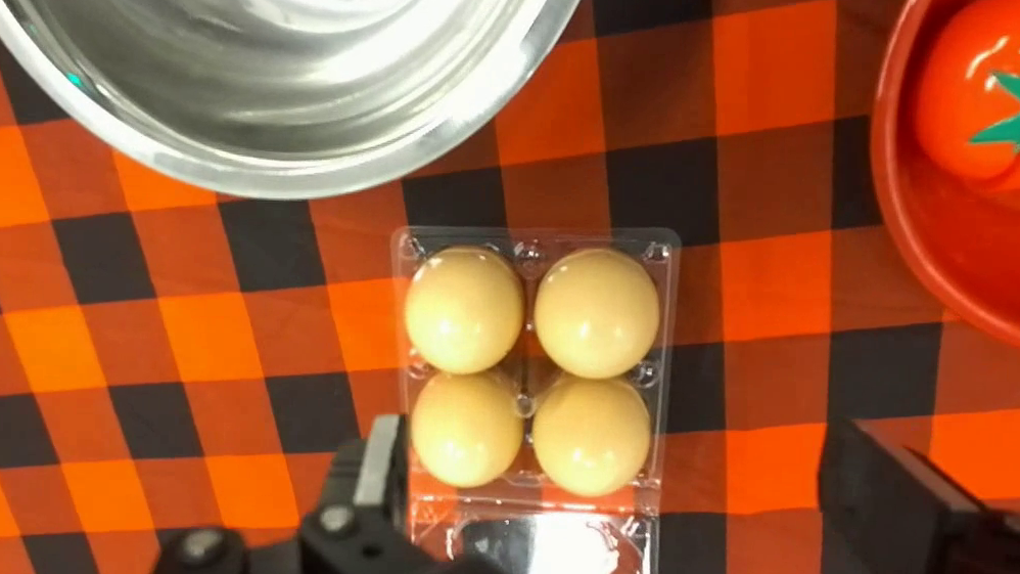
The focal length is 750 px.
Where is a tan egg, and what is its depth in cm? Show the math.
Position in the image: (598, 302)
Edges: (596, 249), (596, 378)
Size in the image = 378 − 249 = 129 px
True size ≈ 4.5 cm
Depth = focal length × true size ÷ size in the image = 750 × 4.5 ÷ 129 = 26.2 cm
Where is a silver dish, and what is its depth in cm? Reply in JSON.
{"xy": [276, 92], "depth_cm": 26.2}
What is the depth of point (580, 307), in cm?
25.5
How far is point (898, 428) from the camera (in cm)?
30.7
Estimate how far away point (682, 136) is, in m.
0.280
